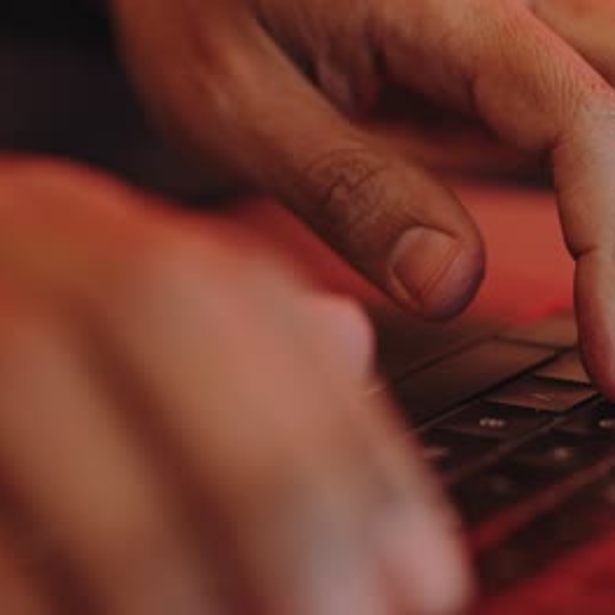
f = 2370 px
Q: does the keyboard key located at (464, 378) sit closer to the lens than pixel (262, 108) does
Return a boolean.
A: True
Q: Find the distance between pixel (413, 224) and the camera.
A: I'd say 463 millimetres.
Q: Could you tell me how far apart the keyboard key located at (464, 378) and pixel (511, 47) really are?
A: Looks like 80 millimetres.
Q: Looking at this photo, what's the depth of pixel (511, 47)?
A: Estimated at 476 millimetres.
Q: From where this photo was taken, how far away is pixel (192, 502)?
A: 288 millimetres, roughly.
